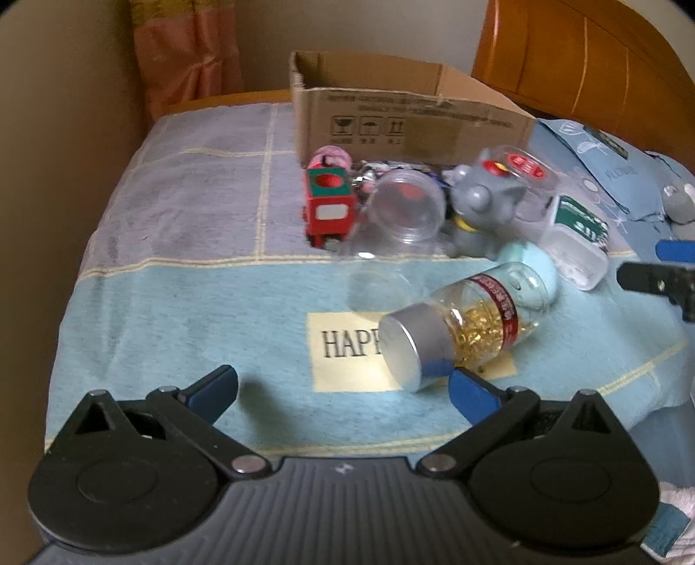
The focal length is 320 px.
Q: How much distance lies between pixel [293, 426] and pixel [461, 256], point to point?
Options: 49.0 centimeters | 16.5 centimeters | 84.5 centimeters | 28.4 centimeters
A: 16.5 centimeters
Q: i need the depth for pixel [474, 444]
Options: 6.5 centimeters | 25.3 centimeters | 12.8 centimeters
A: 6.5 centimeters
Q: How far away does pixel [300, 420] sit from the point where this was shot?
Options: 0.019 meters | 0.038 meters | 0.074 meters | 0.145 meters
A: 0.145 meters
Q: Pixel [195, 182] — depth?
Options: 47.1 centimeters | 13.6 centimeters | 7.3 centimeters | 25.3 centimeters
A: 25.3 centimeters
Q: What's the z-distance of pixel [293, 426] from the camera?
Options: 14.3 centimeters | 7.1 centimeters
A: 14.3 centimeters
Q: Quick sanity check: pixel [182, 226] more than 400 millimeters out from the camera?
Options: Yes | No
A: No
